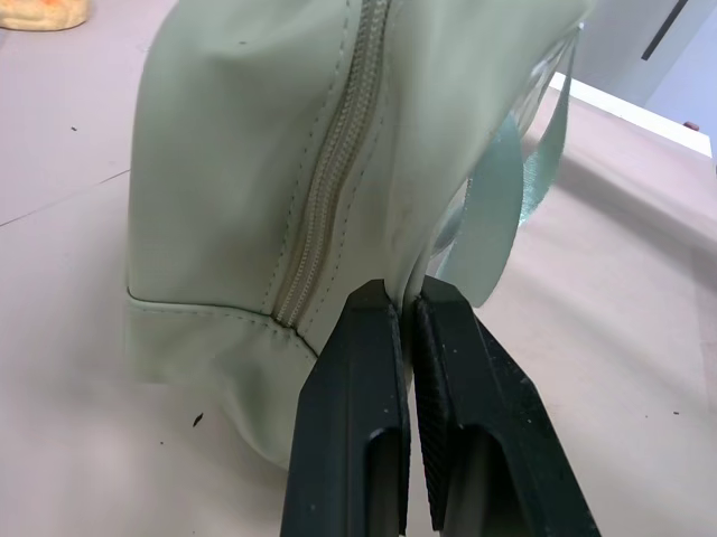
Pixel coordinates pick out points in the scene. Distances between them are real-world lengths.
The direct distance between pixel x=421, y=313 and pixel x=620, y=279 works out to 30.5cm.
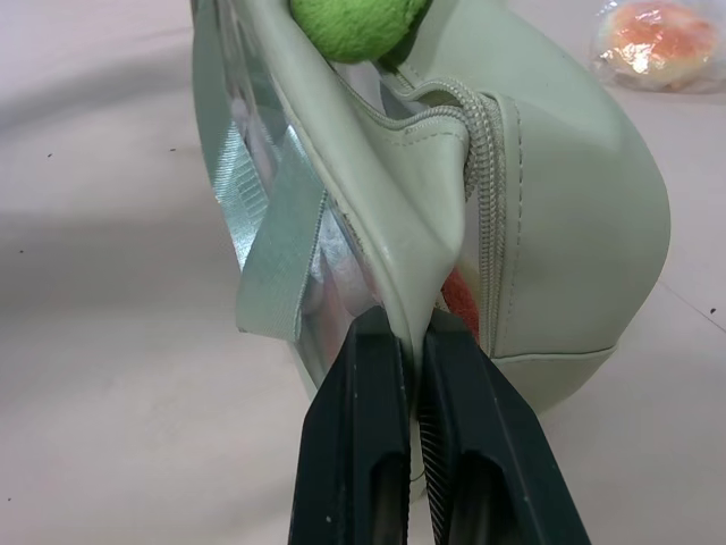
The direct distance between pixel x=150, y=466 and pixel x=399, y=263 works out to 17.2cm.
